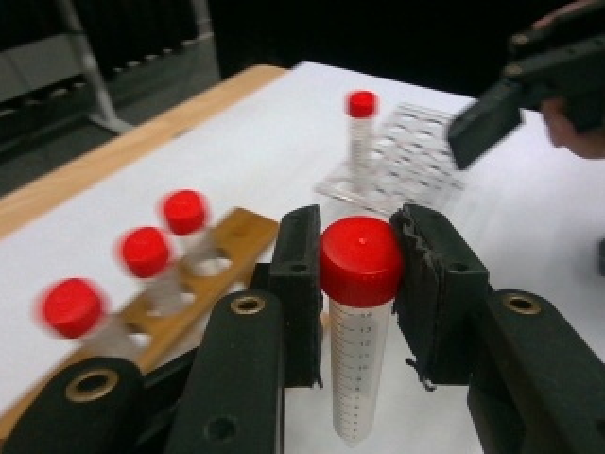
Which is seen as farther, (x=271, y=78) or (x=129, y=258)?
(x=271, y=78)

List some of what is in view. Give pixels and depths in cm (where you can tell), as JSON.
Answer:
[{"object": "red-capped tube", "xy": [356, 322], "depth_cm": 9.0}, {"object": "clear rack", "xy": [413, 156]}]

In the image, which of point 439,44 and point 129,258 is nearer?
point 129,258

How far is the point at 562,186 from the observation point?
0.396 meters

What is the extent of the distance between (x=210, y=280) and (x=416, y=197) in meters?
0.155

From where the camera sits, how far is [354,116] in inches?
10.96

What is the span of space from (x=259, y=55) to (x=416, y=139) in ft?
4.286

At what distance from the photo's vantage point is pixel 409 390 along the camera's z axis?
0.254 metres

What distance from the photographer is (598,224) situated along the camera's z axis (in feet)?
1.161

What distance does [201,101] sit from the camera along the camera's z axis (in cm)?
61.9

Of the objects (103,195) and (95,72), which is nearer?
(103,195)

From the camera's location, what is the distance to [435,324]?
7.2 cm

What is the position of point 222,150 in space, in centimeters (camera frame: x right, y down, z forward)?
(-9.1, -8.8, 47.5)

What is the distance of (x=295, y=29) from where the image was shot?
131.5 cm

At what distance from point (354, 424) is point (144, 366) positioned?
9.5 centimetres

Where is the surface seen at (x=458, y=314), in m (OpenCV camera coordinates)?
(0.027, 0.015, 0.070)

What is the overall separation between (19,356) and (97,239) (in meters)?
0.115

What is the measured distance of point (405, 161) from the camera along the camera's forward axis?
12.69 inches
